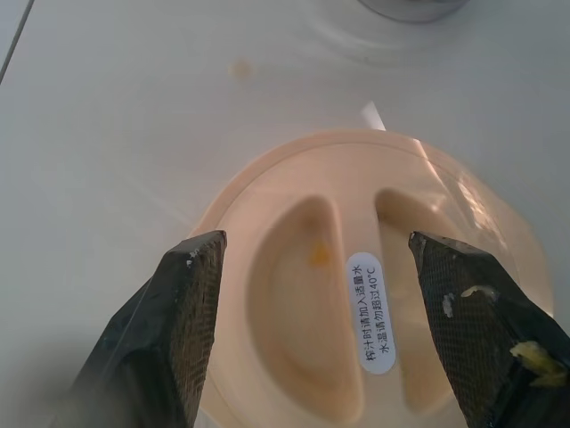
3D distance between point <206, 118> and point <153, 324>: 11.4 cm
greater camera distance (point <324, 384>, point <156, 54>): point <156, 54>
range to point <138, 321>: 6.2 cm
